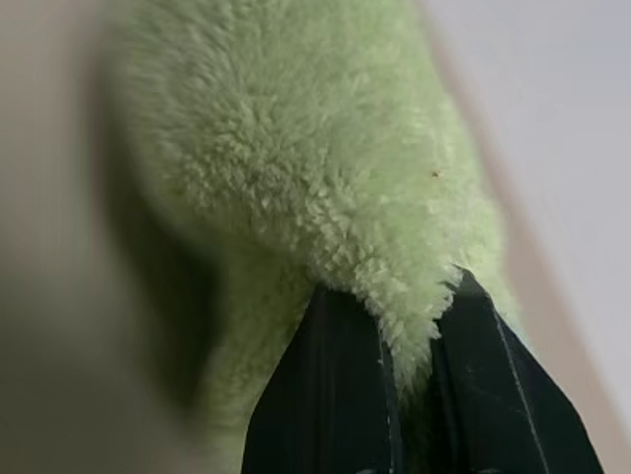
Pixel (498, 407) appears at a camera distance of 65 millimeters.
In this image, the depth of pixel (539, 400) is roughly 67 millimeters.
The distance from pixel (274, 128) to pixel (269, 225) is 13 millimeters.
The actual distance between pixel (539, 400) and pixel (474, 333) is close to 10 millimeters.
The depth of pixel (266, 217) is 82 millimeters.
